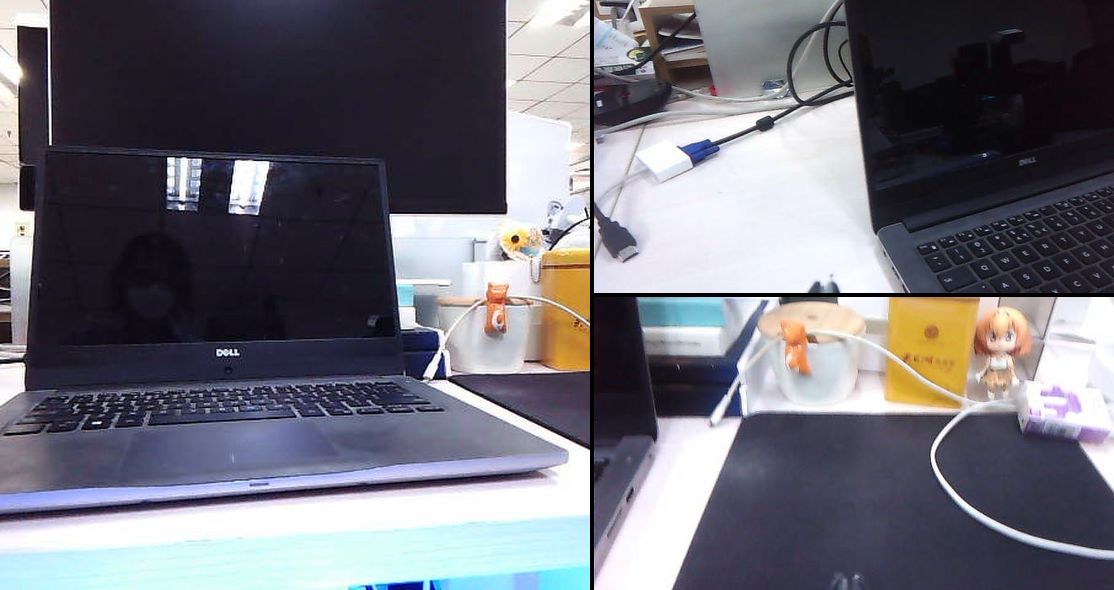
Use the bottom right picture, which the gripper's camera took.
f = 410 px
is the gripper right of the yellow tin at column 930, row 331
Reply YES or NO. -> NO
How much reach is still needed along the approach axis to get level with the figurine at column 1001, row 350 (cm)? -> ~34cm
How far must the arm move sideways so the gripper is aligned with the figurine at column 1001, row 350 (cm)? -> 11cm to the right
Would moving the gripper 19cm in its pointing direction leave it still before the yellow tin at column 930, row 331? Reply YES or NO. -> YES
